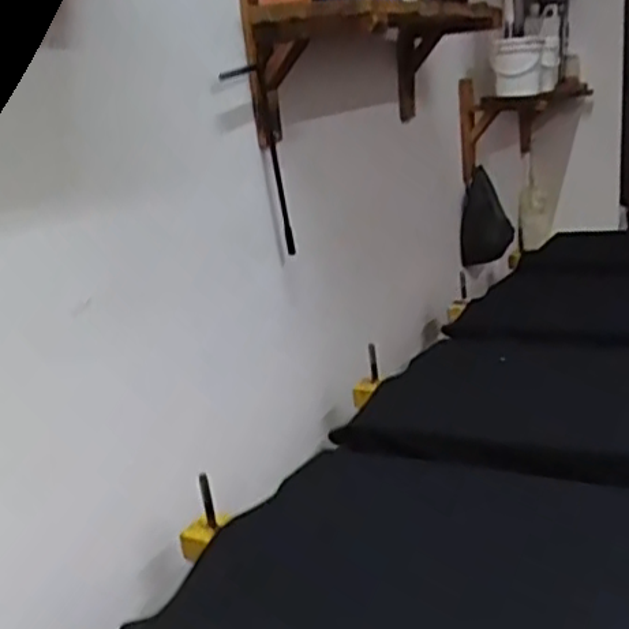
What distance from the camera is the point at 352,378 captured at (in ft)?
4.905

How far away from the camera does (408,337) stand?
1.696 meters

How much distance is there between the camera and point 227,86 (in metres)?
1.141

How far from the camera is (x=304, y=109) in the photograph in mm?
1228

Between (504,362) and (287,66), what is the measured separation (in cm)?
63.3

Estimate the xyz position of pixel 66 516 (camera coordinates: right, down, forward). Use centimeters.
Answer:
(-36.1, 29.4, 112.8)

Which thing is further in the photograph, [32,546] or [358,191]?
[358,191]

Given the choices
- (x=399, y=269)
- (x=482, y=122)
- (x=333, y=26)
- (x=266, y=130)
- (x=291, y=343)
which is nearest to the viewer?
(x=333, y=26)

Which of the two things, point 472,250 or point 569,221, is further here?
point 569,221

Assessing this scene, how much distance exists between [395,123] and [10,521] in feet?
3.360

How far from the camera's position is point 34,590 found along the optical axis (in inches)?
44.21

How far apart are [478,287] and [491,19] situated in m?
0.909

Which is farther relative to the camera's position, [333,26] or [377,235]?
[377,235]

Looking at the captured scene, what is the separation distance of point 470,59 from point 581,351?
2.782ft

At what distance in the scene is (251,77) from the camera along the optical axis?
116.7 centimetres

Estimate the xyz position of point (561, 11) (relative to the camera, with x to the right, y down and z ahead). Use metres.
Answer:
(0.658, -0.806, 2.069)

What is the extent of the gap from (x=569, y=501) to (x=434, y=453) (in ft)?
0.701

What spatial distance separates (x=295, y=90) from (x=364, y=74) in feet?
0.482

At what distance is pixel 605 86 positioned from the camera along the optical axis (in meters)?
2.093

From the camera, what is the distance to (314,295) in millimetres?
1372

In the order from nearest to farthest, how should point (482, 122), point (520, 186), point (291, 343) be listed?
point (291, 343)
point (482, 122)
point (520, 186)

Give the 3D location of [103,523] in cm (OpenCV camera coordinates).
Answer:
(-31.2, 30.9, 114.3)

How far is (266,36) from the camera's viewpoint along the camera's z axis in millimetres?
1166
